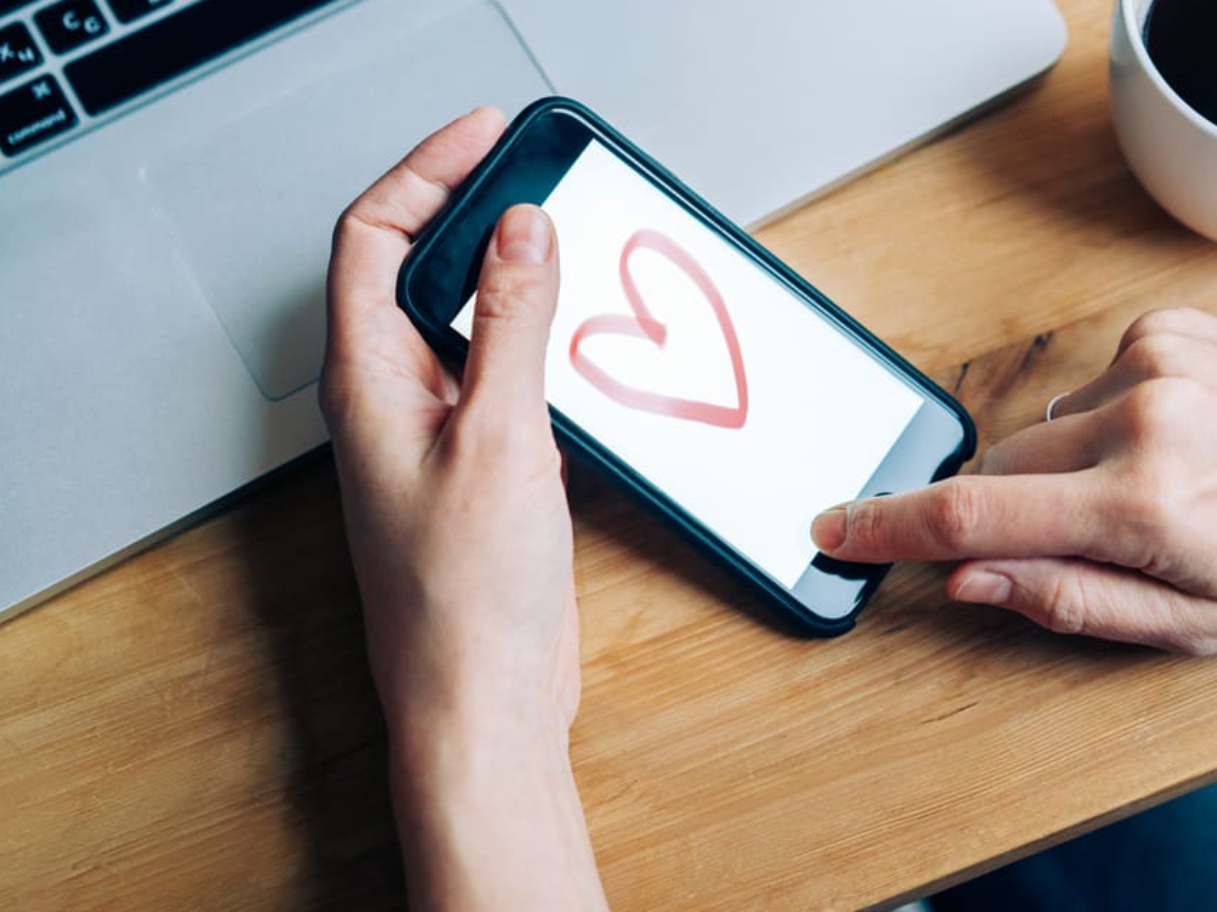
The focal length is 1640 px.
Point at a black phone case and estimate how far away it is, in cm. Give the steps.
Position in the image: (596, 447)
Edge pixels: (473, 172), (882, 577)
Size in the image = √((882 - 473)² + (577 - 172)²) = 576 px
Real size ≈ 13.4 cm
Distance from the camera = focal length × real size / size in the image = 1640 × 13.4 / 576 = 38.2 cm
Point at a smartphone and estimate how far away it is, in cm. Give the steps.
Position in the image: (693, 362)
Edge pixels: (477, 169), (882, 567)
Size in the image = √((882 - 477)² + (567 - 169)²) = 568 px
Real size ≈ 13.4 cm
Distance from the camera = focal length × real size / size in the image = 1640 × 13.4 / 568 = 38.7 cm
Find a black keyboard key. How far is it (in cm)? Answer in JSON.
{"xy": [232, 20], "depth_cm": 40.6}
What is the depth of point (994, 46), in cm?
40.8
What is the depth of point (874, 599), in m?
0.395
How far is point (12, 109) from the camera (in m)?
0.398
